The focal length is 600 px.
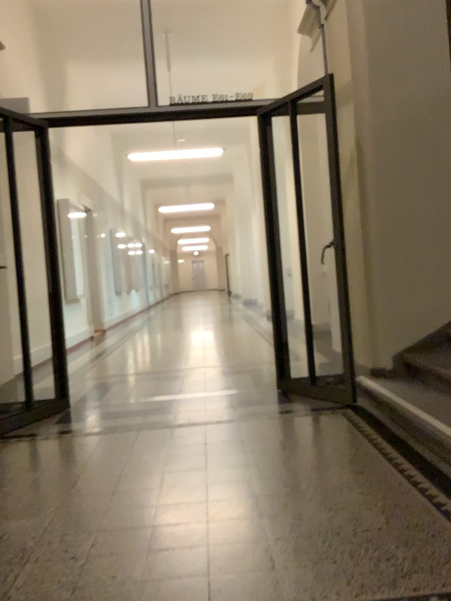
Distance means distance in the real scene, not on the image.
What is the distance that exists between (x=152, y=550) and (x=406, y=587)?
32.2 inches

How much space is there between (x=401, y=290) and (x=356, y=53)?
1.63 metres

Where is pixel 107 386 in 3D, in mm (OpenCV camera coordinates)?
(-951, 690, 4872)

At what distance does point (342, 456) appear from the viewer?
2.85 metres

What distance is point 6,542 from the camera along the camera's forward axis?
2179 mm

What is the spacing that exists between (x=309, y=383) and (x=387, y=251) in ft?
3.51

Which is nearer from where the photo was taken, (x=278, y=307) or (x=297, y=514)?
(x=297, y=514)

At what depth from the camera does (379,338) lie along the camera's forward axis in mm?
4072

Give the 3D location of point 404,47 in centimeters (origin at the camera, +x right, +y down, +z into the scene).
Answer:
(119, -168, 393)

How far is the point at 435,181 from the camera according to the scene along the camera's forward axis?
13.0 feet

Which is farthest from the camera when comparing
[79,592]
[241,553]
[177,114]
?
[177,114]

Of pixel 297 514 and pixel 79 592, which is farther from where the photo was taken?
pixel 297 514

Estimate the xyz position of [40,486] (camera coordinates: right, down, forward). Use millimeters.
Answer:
(-837, 842, 2747)

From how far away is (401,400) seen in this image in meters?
3.17

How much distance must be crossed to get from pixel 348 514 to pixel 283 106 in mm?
2992

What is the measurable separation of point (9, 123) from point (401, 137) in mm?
2613

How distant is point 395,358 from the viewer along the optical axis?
406cm

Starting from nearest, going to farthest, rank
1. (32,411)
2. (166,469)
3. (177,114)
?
(166,469) → (32,411) → (177,114)

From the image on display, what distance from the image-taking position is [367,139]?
396cm

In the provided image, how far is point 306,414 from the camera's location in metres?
3.67

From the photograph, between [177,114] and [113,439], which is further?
[177,114]

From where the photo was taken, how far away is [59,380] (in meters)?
4.14

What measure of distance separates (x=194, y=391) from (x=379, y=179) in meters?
2.01
